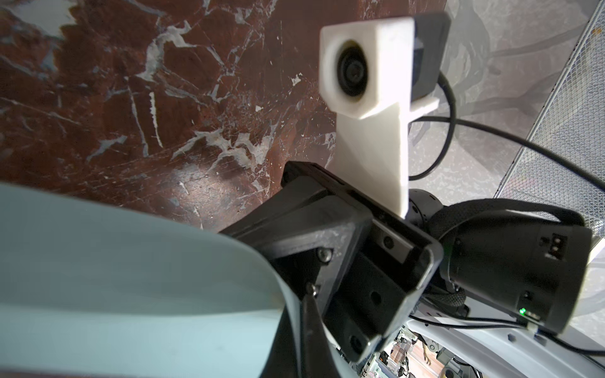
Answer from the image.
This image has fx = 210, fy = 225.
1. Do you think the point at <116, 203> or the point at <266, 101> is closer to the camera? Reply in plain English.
Of the two, the point at <116, 203> and the point at <266, 101>, the one nearest the camera is the point at <116, 203>.
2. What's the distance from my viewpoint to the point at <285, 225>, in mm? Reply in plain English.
Measured from the camera, the point at <285, 225> is 94 mm away.
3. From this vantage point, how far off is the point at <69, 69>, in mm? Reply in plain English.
From the lens, the point at <69, 69> is about 101 mm away.
